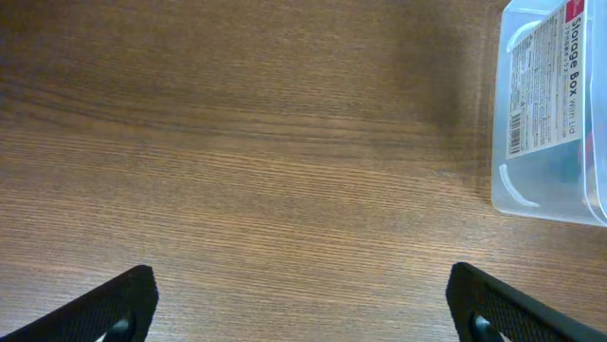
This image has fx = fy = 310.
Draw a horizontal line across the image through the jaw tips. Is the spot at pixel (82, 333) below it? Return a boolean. True.
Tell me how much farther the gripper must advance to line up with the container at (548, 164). That'd be 7.9 cm.
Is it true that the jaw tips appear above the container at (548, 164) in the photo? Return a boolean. False.
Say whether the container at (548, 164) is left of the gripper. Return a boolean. false
